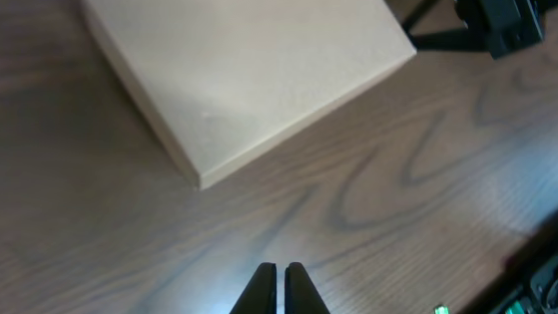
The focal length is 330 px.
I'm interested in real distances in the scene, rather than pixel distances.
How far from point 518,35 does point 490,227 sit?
250mm

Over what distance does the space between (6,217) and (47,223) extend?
2.8 centimetres

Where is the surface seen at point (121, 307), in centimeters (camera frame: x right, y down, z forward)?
(-12.7, 12.1, 25.5)

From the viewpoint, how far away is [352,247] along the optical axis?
1.058ft

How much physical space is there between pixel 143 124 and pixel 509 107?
44.4cm

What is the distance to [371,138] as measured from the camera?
1.156 feet

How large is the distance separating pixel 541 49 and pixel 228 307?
539 mm

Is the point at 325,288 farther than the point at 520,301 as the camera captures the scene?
No

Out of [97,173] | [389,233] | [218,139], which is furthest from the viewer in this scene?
[389,233]

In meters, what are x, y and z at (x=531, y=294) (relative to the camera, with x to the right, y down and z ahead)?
(0.274, 0.149, 0.344)

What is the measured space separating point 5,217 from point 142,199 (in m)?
0.098

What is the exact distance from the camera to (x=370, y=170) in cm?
34.4

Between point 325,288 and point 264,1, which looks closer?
point 264,1

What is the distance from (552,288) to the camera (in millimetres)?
346

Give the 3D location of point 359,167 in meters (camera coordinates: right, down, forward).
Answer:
(0.085, 0.012, 0.341)

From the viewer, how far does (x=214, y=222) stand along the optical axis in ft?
0.947

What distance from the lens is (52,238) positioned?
25.0 cm

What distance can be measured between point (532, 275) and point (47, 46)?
20.90 inches

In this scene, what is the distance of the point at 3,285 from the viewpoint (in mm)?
236

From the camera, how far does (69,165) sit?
26.4cm

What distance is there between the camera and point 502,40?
215mm

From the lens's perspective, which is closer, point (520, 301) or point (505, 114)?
point (520, 301)

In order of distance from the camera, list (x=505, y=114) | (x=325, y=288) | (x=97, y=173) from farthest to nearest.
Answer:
(x=505, y=114)
(x=325, y=288)
(x=97, y=173)
